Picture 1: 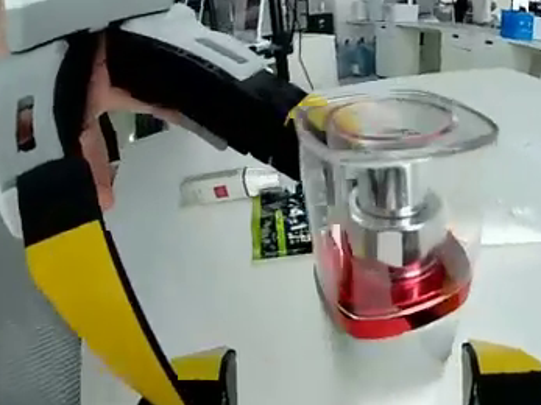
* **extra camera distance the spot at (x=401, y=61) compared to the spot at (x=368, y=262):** 327.5 cm
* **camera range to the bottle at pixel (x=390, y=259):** 6.8 cm
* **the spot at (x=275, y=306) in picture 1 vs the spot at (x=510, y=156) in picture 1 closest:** the spot at (x=275, y=306) in picture 1
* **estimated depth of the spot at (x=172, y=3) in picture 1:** 12.6 cm
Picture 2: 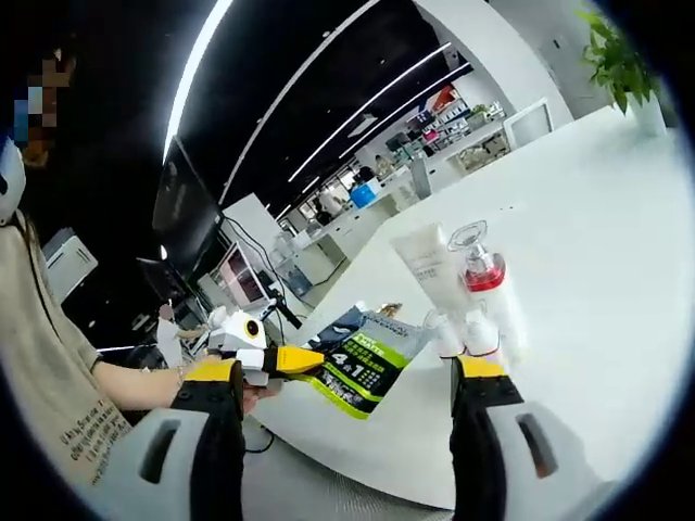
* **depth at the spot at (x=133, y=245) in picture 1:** 33.7 cm
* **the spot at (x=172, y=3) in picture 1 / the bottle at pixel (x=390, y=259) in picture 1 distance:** 13.9 cm
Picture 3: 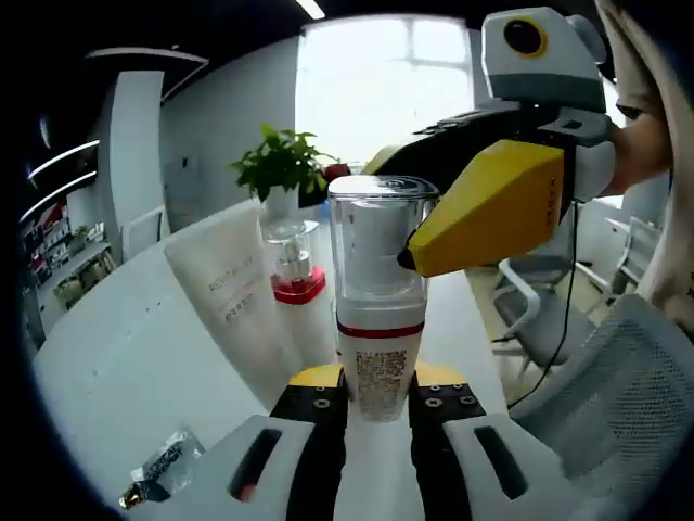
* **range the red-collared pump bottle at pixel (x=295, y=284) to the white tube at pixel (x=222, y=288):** 5.7 cm
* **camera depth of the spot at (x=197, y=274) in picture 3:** 8.1 cm
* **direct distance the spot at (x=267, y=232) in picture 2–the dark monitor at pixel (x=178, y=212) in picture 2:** 400.2 cm
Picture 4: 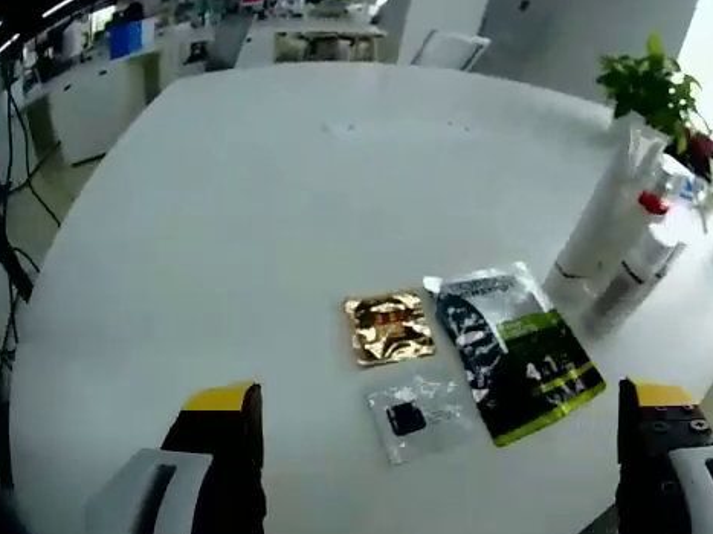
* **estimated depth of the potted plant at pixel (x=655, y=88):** 48.9 cm
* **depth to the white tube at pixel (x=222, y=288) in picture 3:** 9.4 cm
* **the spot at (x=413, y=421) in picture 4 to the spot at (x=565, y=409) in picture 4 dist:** 12.2 cm
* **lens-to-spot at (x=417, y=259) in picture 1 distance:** 6.7 cm
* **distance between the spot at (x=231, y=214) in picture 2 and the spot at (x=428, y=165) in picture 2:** 394.7 cm
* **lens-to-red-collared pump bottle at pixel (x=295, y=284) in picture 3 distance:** 14.8 cm
